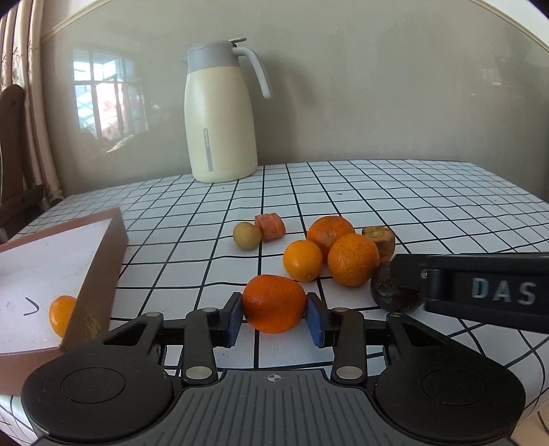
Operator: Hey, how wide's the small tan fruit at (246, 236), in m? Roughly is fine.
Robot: 0.03 m
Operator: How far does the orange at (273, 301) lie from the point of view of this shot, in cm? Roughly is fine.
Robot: 13 cm
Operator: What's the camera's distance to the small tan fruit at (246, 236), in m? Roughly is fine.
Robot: 0.24 m
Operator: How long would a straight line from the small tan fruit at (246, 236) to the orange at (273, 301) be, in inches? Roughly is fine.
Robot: 5 in
